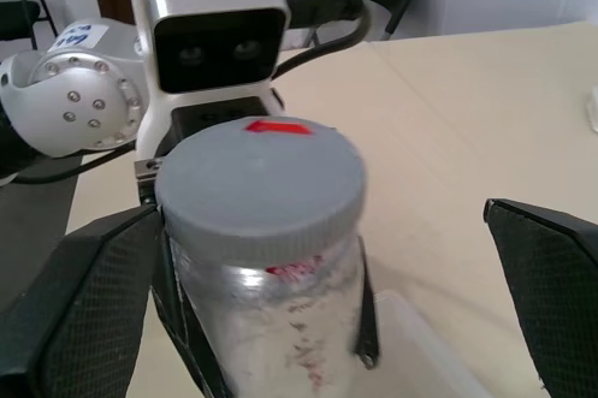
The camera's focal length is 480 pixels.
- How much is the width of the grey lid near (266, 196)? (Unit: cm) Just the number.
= 4.7
